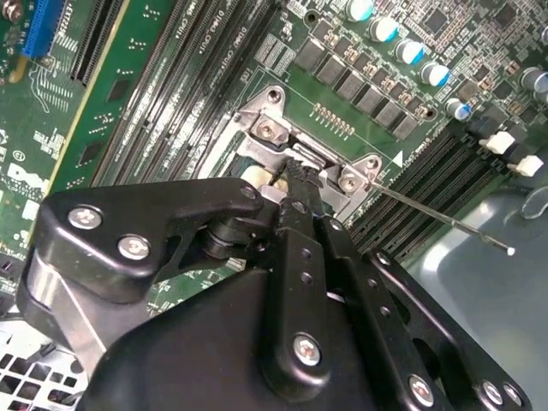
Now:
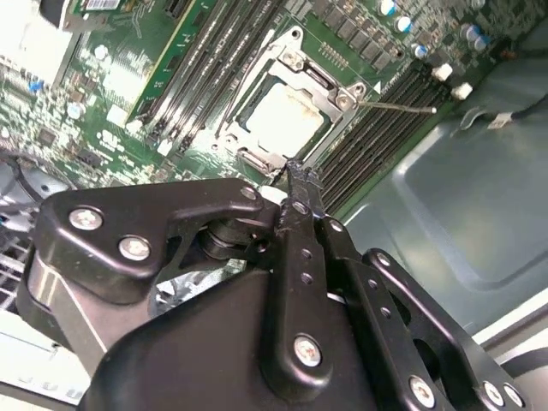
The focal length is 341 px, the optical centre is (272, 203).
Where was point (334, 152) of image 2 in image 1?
hidden
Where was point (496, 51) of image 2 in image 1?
out of view
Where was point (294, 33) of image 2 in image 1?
[271, 94]
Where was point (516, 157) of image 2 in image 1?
out of view
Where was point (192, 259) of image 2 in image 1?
on the gripper
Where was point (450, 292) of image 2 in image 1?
out of view
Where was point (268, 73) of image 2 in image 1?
[236, 153]
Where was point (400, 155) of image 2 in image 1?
[431, 241]
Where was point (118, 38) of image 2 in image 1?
[16, 115]
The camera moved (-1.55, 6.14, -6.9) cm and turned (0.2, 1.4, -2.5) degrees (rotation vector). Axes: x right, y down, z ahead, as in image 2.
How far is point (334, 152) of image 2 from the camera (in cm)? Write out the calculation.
Same point in image 1: hidden, so can't triangulate
Estimated depth ~ 25.2 cm
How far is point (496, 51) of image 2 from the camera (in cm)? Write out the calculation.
Same point in image 1: out of view, so can't triangulate
Estimated depth ~ 22.0 cm
